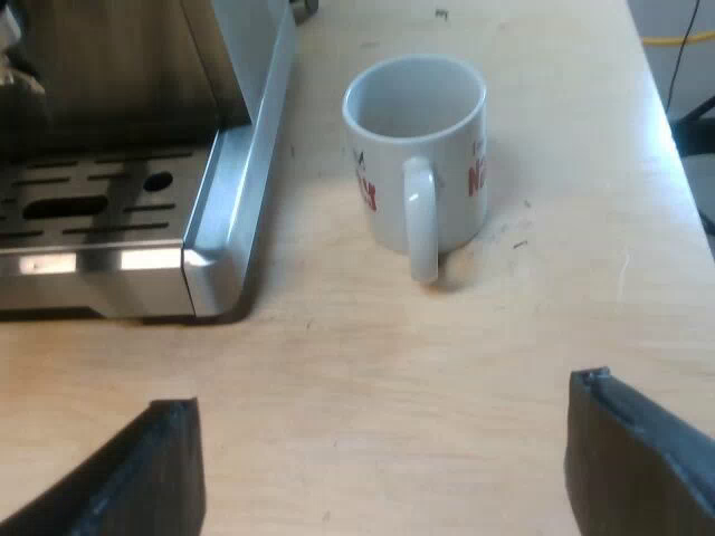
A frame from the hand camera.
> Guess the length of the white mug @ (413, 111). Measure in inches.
~5.3 in
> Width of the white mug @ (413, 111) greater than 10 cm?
no
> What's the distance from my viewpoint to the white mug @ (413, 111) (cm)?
~43.0 cm
